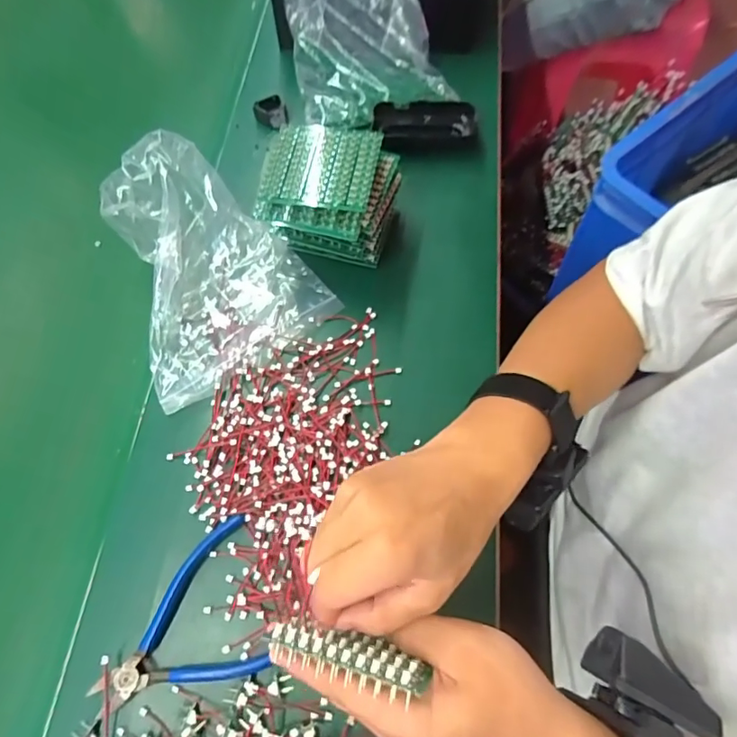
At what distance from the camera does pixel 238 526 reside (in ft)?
1.245

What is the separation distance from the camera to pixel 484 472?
268 mm

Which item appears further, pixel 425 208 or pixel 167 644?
pixel 425 208

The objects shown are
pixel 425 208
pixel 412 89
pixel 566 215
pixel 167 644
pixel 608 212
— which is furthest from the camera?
pixel 566 215

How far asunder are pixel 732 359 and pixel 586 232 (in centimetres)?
42.1

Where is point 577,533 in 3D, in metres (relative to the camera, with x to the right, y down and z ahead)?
(0.192, 0.152, 0.465)

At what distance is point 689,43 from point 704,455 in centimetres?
124.0

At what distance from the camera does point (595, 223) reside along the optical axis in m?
0.643

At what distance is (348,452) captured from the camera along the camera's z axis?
0.400 m

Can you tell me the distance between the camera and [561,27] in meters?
0.983

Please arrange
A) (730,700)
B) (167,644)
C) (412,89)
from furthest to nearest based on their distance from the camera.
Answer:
(412,89)
(167,644)
(730,700)

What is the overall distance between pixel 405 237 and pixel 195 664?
1.277ft

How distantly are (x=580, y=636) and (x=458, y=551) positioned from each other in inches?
11.47

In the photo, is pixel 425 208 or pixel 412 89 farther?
pixel 412 89

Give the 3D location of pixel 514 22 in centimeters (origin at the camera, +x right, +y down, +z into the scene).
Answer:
(27.0, -64.2, 93.7)

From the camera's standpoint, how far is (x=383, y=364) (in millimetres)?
439

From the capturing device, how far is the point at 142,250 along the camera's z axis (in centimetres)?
44.4

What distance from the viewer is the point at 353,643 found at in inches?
10.20

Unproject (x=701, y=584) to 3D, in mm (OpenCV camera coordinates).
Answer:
(205, 133, 311)

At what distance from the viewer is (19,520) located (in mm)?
827

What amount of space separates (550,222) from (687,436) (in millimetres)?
652

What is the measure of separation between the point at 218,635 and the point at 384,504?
0.202 m
